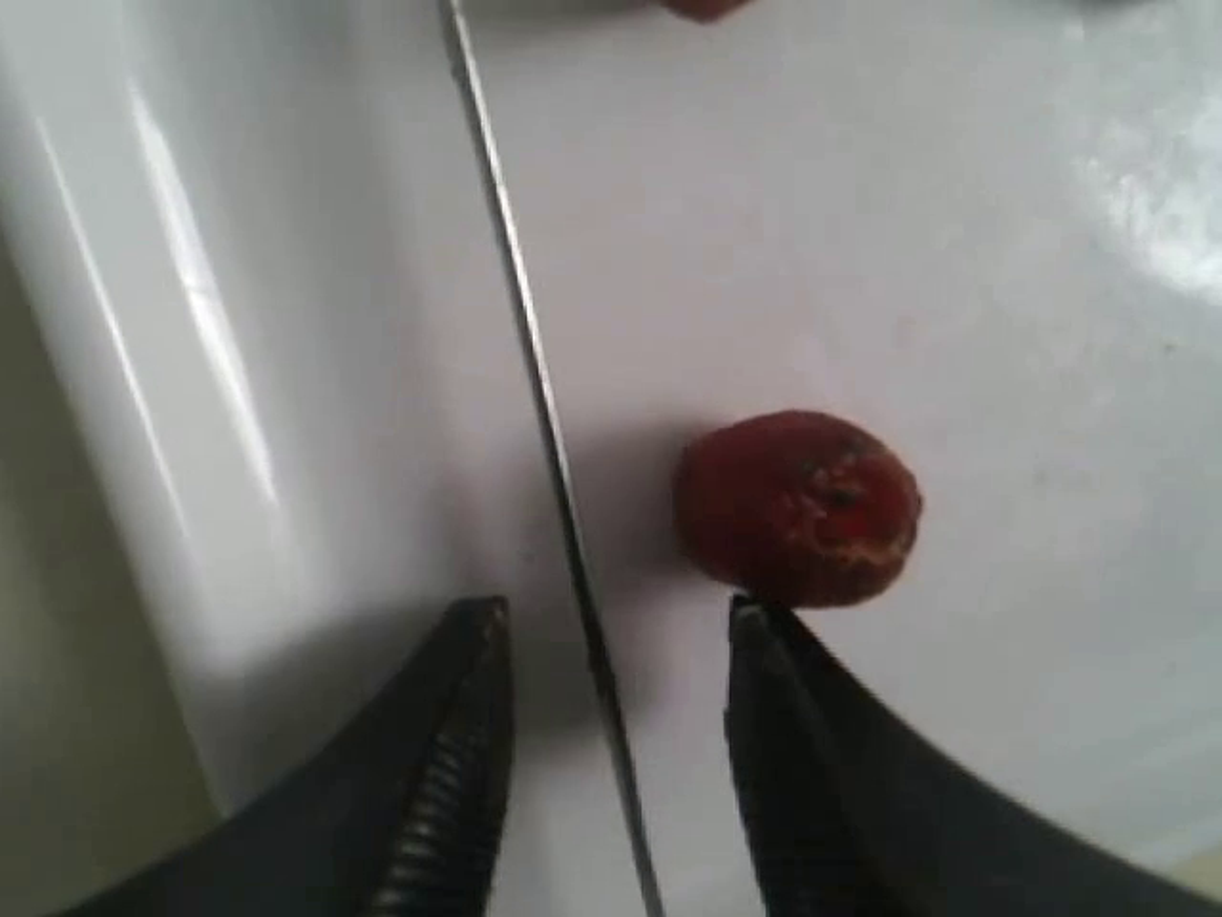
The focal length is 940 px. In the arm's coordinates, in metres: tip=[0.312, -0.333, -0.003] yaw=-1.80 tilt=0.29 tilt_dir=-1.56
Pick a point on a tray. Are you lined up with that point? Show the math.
Tray: at (993, 251)
Spot straight below the gripper: (601, 631)
Gap right in the image ≈ 0.056 m
Gap up in the image ≈ 0.050 m
Image right, in the arm's axes = (cos(yaw), sin(yaw)) = (cos(-1.80), sin(-1.80)) = (-0.227, -0.974)
Image up, in the arm's axes = (-sin(yaw), cos(yaw)) = (0.974, -0.227)
Move = gap right * image right + gap up * image up = 0.056 * (-0.227, -0.974) + 0.050 * (0.974, -0.227) = (0.036, -0.066) m
Target = tip + move = (0.312, -0.333) + (0.036, -0.066) = (0.348, -0.399) m
Length of the move = sqrt(0.036^2 + (-0.066)^2) = 0.075 m
Lined up (within 0.02 m)? 0.075 >= 0.02, so no
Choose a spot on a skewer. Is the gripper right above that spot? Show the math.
Skewer: at (539, 383)
Spot straight below the gripper: (601, 631)
Gap right in the image ≈ -0.008 m
Gap up in the image ≈ 0.035 m
Image right, in the arm's axes = (cos(yaw), sin(yaw)) = (cos(-1.80), sin(-1.80)) = (-0.227, -0.974)
Image up, in the arm's axes = (-sin(yaw), cos(yaw)) = (0.974, -0.227)
Move = gap right * image right + gap up * image up = -0.008 * (-0.227, -0.974) + 0.035 * (0.974, -0.227) = (0.036, 0.000) m
Target = tip + move = (0.312, -0.333) + (0.036, 0.000) = (0.348, -0.333) m
Length of the move = sqrt(0.036^2 + 0.000^2) = 0.036 m
Lined up (within 0.02 m)? 0.036 >= 0.02, so no
